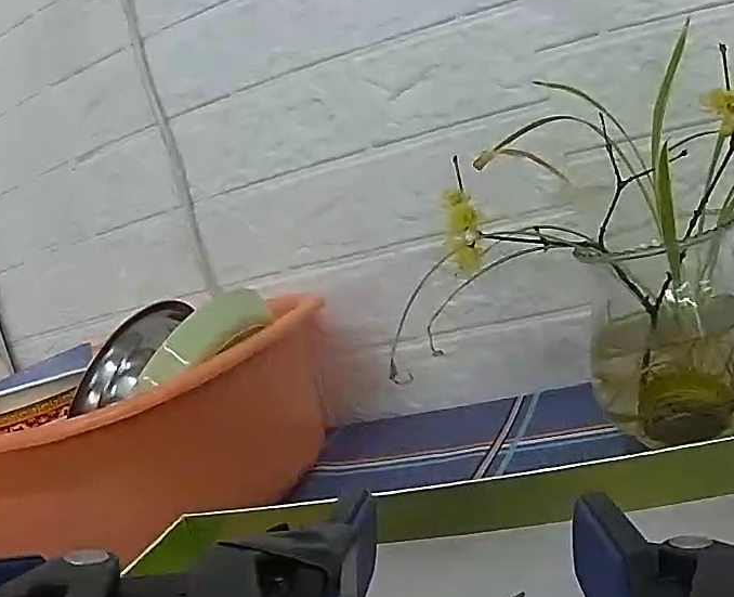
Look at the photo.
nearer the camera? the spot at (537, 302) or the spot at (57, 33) the spot at (537, 302)
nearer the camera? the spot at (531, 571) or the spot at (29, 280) the spot at (531, 571)
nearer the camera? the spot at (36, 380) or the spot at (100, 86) the spot at (36, 380)
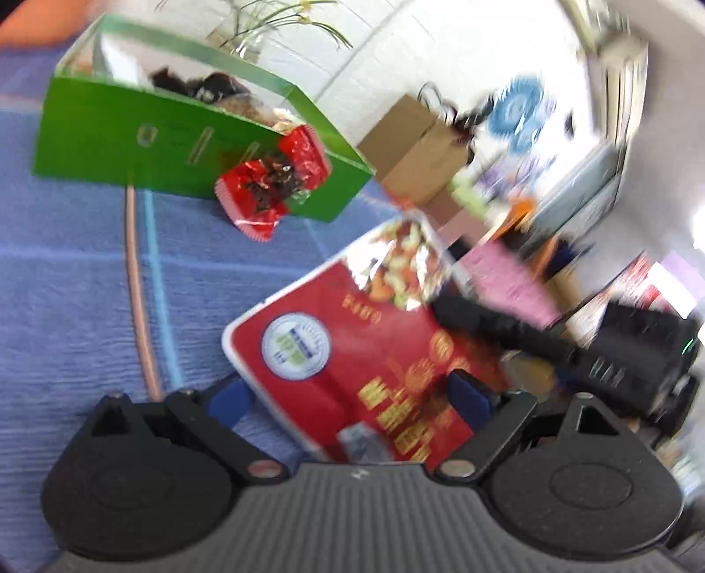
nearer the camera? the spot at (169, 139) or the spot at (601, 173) the spot at (169, 139)
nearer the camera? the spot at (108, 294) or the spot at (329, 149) the spot at (108, 294)
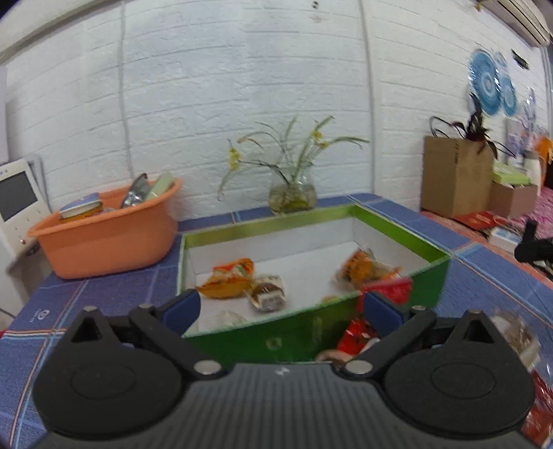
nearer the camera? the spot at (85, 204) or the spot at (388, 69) the spot at (85, 204)
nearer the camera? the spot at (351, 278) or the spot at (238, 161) the spot at (351, 278)
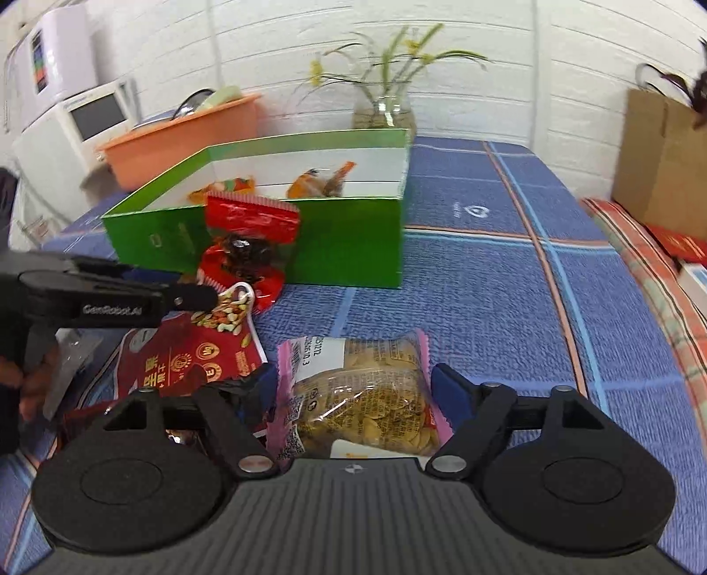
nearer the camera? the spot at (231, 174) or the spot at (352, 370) the spot at (352, 370)
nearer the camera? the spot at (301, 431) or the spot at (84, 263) the spot at (301, 431)
